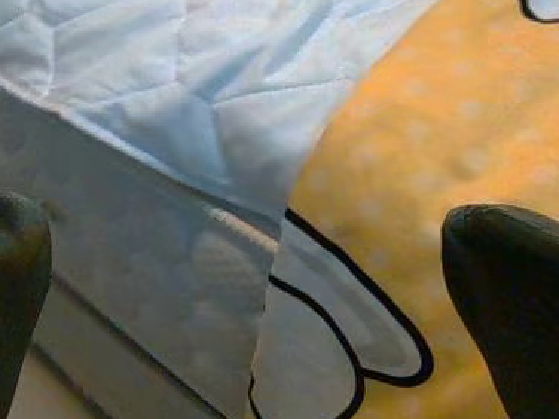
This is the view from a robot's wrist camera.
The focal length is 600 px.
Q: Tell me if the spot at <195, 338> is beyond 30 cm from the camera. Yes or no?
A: yes
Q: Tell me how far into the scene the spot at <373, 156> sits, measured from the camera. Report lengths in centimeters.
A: 29.1 cm
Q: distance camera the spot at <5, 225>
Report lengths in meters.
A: 0.081 m
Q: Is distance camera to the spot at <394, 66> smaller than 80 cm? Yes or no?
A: yes
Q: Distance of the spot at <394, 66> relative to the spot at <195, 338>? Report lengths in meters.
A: 0.239 m
